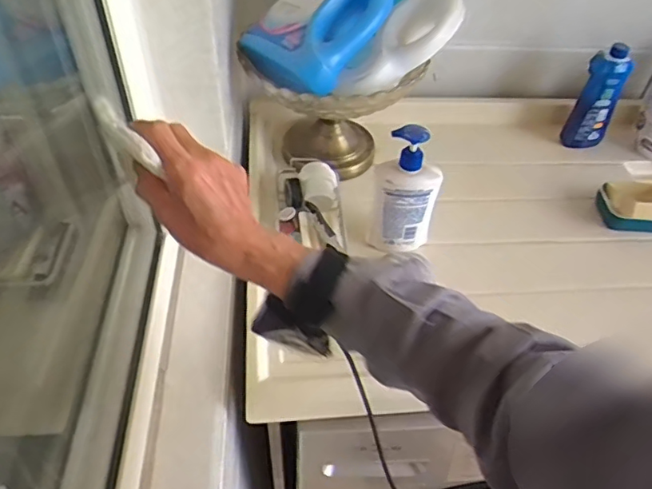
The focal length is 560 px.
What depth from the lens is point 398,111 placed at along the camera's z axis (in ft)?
3.401

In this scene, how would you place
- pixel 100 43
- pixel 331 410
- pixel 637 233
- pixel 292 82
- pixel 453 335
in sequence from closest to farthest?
pixel 453 335, pixel 100 43, pixel 331 410, pixel 292 82, pixel 637 233

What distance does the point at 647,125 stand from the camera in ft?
3.316

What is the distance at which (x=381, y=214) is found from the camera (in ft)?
2.516

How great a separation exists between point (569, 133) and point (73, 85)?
2.762ft

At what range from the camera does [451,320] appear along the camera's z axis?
0.431 metres

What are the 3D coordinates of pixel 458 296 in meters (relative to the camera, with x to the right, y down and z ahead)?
(0.112, 0.044, 0.464)

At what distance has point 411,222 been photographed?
2.534ft

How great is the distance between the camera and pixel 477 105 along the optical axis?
1046 millimetres

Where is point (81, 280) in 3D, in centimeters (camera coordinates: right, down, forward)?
(-30.8, 4.5, 72.2)

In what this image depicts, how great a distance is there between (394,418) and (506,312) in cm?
25.4

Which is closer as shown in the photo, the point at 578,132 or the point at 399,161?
the point at 399,161

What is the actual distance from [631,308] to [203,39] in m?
0.684

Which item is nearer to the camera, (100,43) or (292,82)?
(100,43)

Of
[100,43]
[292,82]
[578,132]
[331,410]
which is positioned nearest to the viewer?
[100,43]

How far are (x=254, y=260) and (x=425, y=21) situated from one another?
55.3cm

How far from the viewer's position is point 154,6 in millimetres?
639

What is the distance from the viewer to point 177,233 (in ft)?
1.537

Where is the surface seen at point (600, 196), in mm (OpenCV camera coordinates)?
(451, -78, 890)

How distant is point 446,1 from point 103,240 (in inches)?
22.80

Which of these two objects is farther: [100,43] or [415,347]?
[100,43]

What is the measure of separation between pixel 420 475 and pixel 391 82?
1.803 feet

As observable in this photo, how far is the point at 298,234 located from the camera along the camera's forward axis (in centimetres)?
79.9
